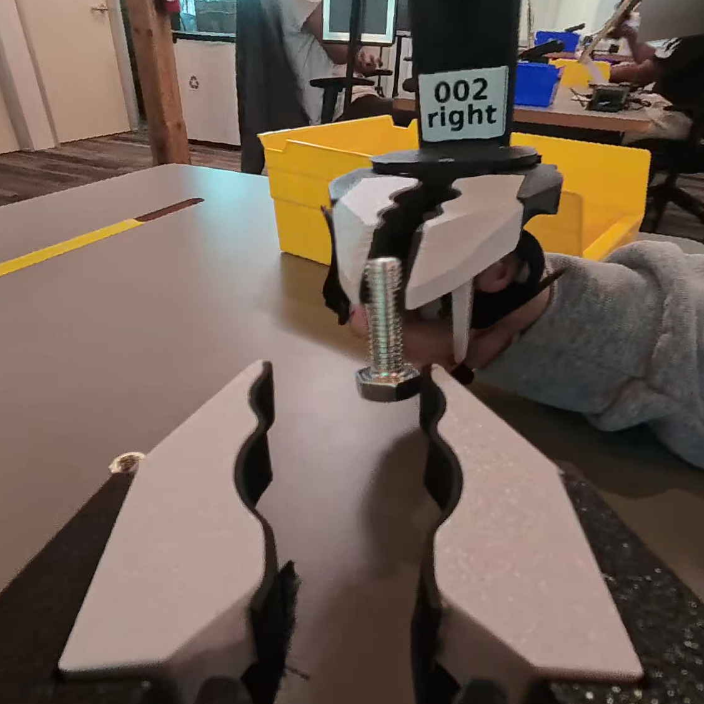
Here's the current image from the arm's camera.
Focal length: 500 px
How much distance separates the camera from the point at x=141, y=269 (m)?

I'd estimate 0.463 metres.

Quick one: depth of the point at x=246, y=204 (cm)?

Looks like 66.8 centimetres.

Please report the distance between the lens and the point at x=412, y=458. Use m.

I'd say 0.260 metres.

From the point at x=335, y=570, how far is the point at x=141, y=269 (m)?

Straight line: 0.360 metres.

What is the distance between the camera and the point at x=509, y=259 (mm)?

Its depth is about 193 millimetres.

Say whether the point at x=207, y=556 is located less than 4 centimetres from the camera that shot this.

no

